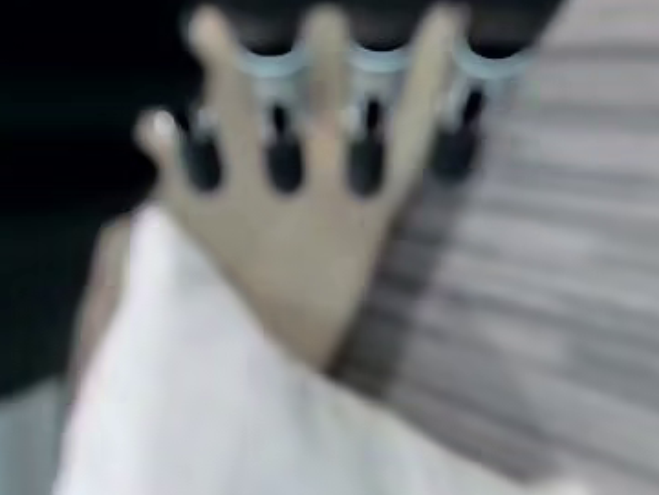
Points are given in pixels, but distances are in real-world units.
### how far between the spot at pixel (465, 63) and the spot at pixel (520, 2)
approximately 0.6 inches

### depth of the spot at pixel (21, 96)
approximately 2.4 inches

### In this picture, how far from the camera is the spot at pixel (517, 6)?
approximately 4.4 inches

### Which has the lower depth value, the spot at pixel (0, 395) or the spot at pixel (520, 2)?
the spot at pixel (0, 395)

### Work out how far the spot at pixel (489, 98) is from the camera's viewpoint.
approximately 5.3 inches

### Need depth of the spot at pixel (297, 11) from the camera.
approximately 4.2 inches

